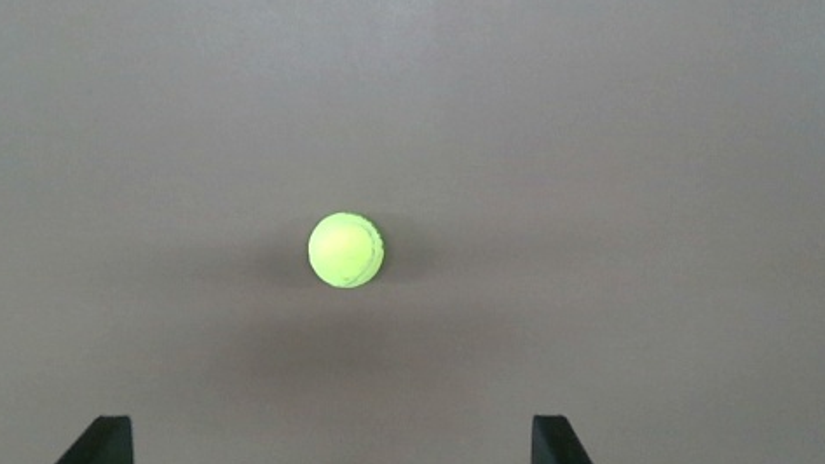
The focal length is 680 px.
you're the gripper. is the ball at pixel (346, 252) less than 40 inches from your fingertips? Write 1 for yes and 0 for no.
1
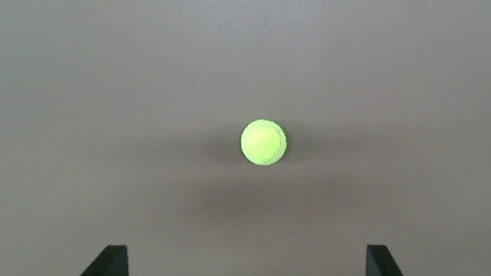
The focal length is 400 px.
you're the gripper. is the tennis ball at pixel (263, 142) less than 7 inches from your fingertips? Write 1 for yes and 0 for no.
0
